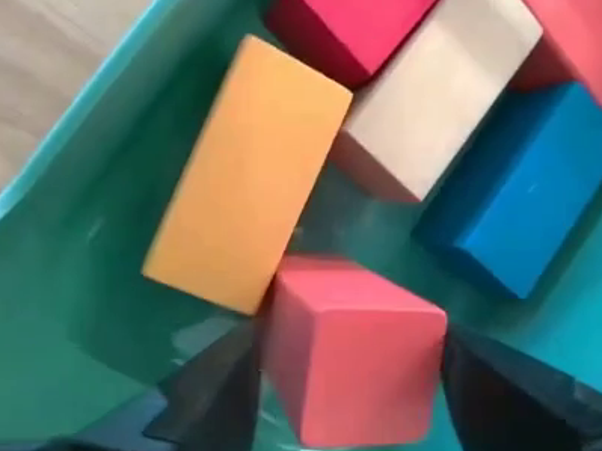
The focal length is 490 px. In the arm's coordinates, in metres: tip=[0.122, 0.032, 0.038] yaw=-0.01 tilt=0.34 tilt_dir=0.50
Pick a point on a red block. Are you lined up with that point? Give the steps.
Red block: at (355, 355)
Where the gripper would land: (356, 341)
Error right in the image ~ -0.004 m
Error up in the image ~ 0.001 m
Image right, in the arm's axes = (cos(yaw), sin(yaw)) = (cos(-0.01), sin(-0.01)) = (1.000, -0.010)
Image up, in the arm's axes = (-sin(yaw), cos(yaw)) = (0.010, 1.000)
Move = error right * image right + error up * image up = -0.004 * (1.000, -0.010) + 0.001 * (0.010, 1.000) = (-0.004, 0.001) m
New position = tip + move = (0.122, 0.032) + (-0.004, 0.001) = (0.118, 0.033) m
Length of the move = sqrt((-0.004)**2 + 0.001**2) = 0.004 m
Lined up (within 0.02 m)? 0.004 < 0.02, so yes
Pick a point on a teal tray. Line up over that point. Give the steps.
Teal tray: at (15, 300)
Where the gripper would land: (356, 341)
Error right in the image ~ -0.076 m
Error up in the image ~ 0.005 m
Image right, in the arm's axes = (cos(yaw), sin(yaw)) = (cos(-0.01), sin(-0.01)) = (1.000, -0.010)
Image up, in the arm's axes = (-sin(yaw), cos(yaw)) = (0.010, 1.000)
Move = error right * image right + error up * image up = -0.076 * (1.000, -0.010) + 0.005 * (0.010, 1.000) = (-0.076, 0.006) m
New position = tip + move = (0.122, 0.032) + (-0.076, 0.006) = (0.046, 0.038) m
Length of the move = sqrt((-0.076)**2 + 0.006**2) = 0.076 m
Lined up before moving (within 0.02 m)? 0.076 >= 0.02, so no
